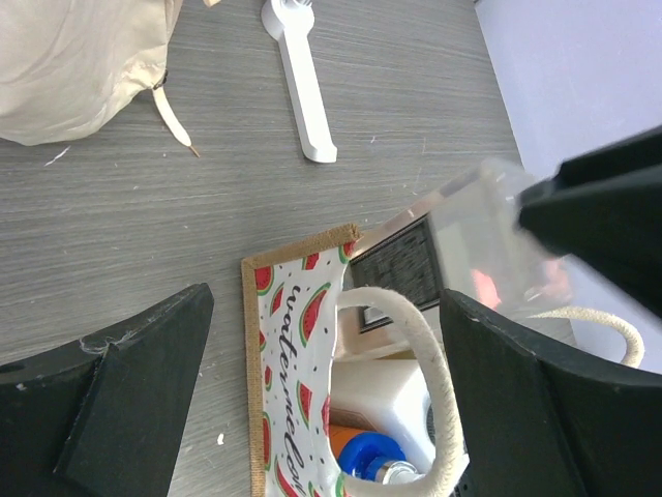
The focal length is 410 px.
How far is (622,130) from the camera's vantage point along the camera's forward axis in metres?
0.617

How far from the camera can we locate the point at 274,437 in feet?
1.033

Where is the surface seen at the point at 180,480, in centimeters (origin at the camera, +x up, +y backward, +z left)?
(-18.4, -32.0, 12.0)

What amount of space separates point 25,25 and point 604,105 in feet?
2.419

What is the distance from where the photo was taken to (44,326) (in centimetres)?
29.7

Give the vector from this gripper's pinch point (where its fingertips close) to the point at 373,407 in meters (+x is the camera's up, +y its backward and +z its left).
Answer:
(-0.087, -0.117, -0.030)

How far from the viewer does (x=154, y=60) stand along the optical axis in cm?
29.5

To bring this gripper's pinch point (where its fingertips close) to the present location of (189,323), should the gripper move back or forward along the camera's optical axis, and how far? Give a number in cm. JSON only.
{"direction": "back", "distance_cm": 2.3}

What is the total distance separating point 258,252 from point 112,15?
225mm

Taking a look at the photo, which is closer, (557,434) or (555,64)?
(557,434)

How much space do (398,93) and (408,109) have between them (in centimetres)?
2.5

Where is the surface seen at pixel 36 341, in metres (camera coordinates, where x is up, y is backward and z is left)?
(-0.066, -0.292, 0.215)

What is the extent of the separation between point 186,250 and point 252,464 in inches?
7.75

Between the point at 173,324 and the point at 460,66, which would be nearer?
the point at 173,324

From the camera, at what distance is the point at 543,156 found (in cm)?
71.8

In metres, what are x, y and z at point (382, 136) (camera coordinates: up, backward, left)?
(0.149, -0.530, -0.067)

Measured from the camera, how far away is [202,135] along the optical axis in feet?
1.301

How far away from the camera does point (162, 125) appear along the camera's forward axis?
37.8 cm

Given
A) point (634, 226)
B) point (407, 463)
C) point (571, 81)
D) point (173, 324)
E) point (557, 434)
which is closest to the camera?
point (557, 434)

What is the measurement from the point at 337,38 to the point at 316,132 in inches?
6.66

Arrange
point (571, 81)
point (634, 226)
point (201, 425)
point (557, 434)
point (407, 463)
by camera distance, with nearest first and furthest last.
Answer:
1. point (557, 434)
2. point (634, 226)
3. point (407, 463)
4. point (201, 425)
5. point (571, 81)

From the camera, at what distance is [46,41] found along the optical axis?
0.578 feet

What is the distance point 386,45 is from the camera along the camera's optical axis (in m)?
0.577

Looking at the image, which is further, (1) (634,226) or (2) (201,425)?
(2) (201,425)

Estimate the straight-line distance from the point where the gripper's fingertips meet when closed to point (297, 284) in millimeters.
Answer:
160

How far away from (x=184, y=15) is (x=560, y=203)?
1.382ft

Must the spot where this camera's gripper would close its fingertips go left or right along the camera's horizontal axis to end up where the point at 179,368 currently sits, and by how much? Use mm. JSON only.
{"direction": "left", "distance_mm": 42}
